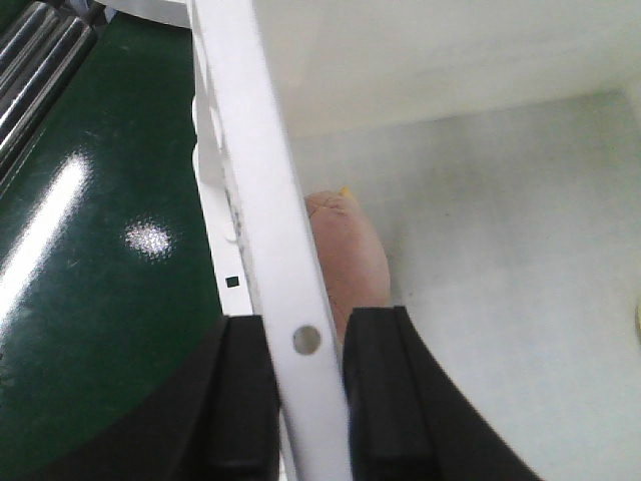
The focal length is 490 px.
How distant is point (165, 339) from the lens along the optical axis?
0.39 metres

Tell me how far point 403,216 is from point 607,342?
172mm

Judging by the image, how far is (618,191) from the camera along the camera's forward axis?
1.286 feet

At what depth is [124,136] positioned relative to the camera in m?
0.46

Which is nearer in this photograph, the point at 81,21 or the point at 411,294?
the point at 411,294

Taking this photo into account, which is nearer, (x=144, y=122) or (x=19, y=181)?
(x=19, y=181)

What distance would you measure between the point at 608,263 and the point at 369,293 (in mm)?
203

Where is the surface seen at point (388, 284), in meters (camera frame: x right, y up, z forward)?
(0.051, -0.039, 0.311)

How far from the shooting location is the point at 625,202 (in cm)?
39.1

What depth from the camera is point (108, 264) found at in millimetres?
409

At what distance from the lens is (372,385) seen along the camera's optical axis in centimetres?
8.5

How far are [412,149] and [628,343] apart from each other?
0.21m

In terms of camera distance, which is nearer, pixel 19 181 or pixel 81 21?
pixel 19 181

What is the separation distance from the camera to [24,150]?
1.445 feet

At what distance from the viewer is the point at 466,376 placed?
1.106 ft

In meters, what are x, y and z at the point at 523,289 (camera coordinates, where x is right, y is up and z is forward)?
(0.156, -0.047, 0.358)

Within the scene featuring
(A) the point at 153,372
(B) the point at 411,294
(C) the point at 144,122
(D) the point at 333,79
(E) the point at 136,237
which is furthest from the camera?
(C) the point at 144,122

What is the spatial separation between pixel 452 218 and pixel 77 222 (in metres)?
0.30

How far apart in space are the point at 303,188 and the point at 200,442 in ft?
0.96

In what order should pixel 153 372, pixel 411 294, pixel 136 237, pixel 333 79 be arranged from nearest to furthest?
1. pixel 333 79
2. pixel 411 294
3. pixel 153 372
4. pixel 136 237

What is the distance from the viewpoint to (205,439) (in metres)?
0.08

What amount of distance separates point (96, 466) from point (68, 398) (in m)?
0.35

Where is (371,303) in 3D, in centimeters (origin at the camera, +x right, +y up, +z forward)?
(4.0, -4.9, 30.5)
